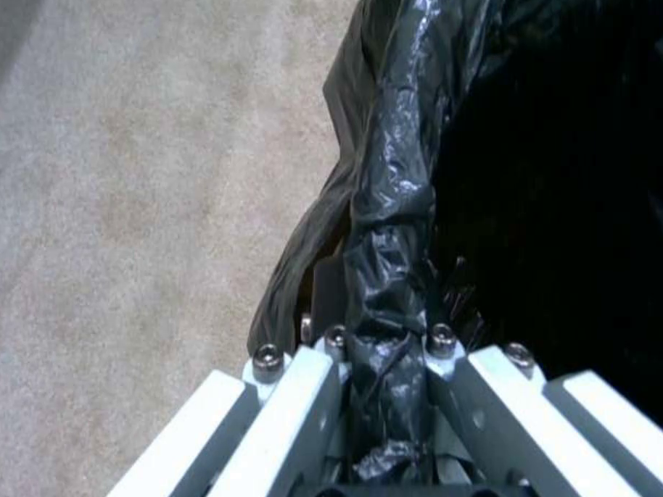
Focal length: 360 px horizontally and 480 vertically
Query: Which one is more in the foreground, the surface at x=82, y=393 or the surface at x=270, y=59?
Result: surface at x=82, y=393
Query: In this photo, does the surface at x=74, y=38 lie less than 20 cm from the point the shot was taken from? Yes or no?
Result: No.
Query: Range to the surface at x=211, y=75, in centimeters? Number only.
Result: 55.8
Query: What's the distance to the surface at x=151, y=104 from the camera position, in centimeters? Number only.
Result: 53.3
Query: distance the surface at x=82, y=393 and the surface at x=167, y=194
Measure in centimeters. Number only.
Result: 21.8
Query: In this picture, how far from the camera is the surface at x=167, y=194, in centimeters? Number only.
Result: 50.5
